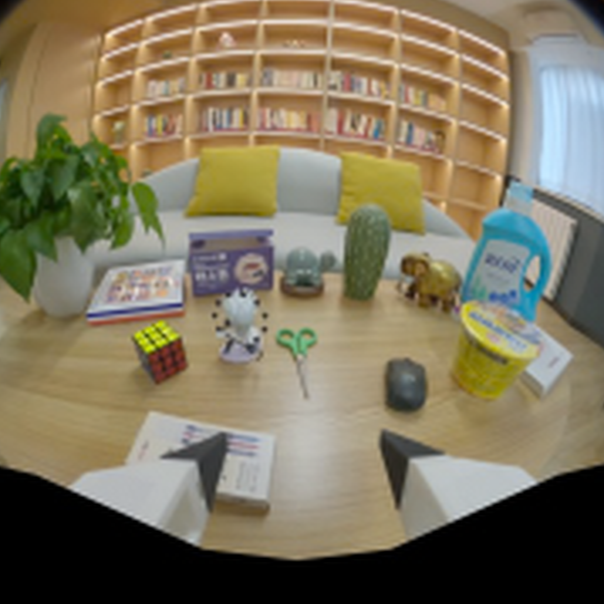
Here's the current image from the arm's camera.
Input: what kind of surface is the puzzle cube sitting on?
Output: a wooden table
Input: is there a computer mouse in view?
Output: yes, there is
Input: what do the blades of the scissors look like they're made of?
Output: metal
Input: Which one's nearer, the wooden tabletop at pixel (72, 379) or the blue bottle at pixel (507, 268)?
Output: wooden tabletop
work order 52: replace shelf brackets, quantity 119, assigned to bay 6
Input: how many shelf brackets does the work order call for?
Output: it calls for 119 shelf brackets.
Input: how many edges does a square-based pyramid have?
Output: a square-based pyramid has eight edges.
